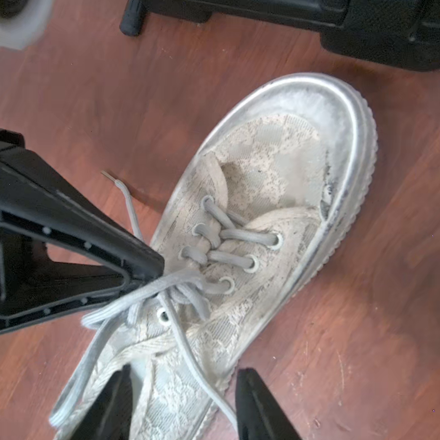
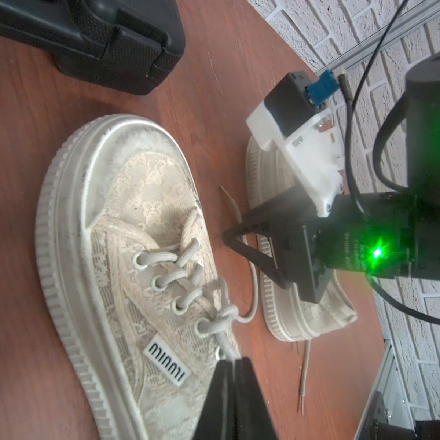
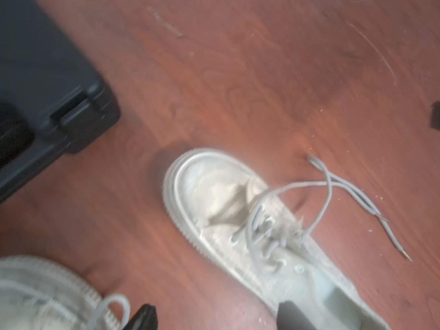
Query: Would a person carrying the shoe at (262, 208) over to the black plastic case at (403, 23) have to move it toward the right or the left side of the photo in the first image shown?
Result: right
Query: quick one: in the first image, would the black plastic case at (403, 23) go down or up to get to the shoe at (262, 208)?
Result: down
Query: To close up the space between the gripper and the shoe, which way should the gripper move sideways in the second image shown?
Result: left
